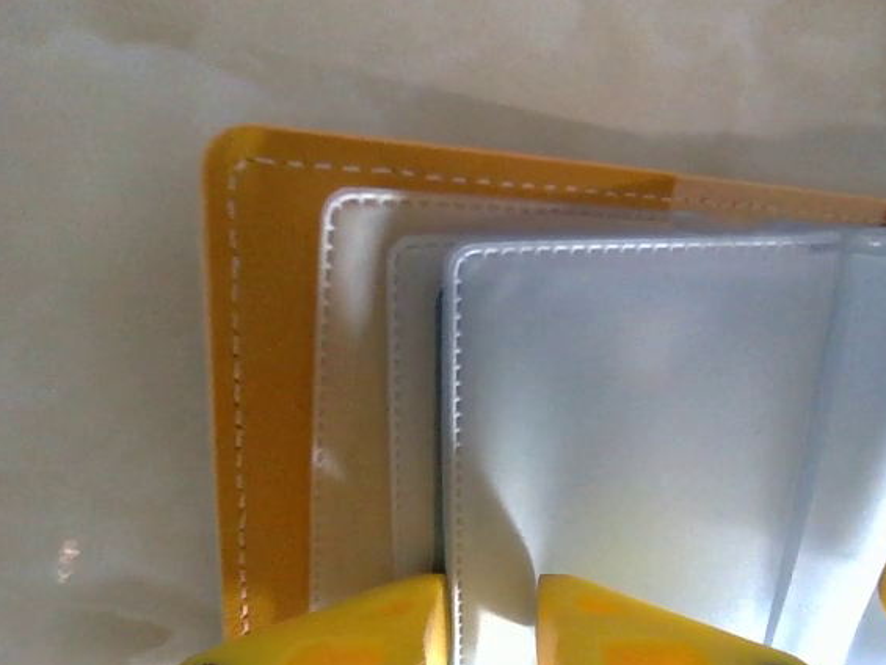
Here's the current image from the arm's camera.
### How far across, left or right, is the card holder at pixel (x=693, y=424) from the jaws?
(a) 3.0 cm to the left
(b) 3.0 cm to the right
(b) 3.0 cm to the right

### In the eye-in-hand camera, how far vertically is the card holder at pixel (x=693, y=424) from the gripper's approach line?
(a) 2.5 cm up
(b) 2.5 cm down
(a) 2.5 cm up

